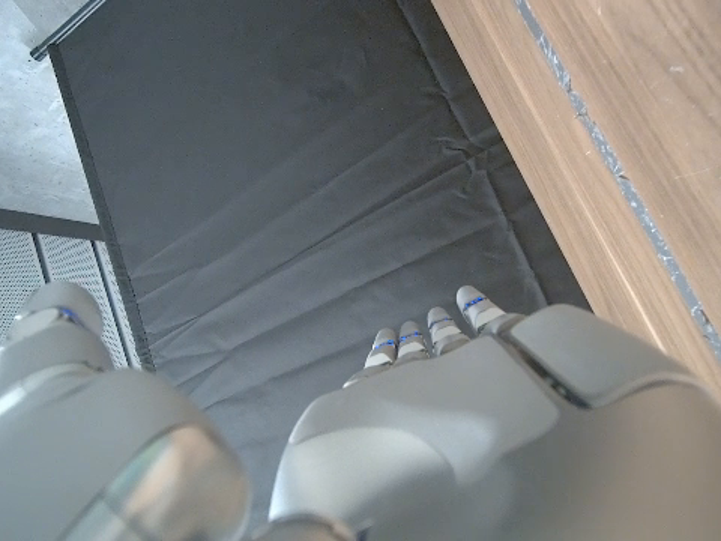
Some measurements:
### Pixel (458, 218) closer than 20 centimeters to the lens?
No.

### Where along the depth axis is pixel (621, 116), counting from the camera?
Approx. 22.0 centimeters.

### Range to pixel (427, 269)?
Approx. 57.1 centimeters.

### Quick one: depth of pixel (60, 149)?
Approx. 125.6 centimeters.

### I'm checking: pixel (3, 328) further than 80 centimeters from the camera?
Yes.

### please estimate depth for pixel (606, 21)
Approx. 19.5 centimeters.

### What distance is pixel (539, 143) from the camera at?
Approx. 38.6 centimeters.

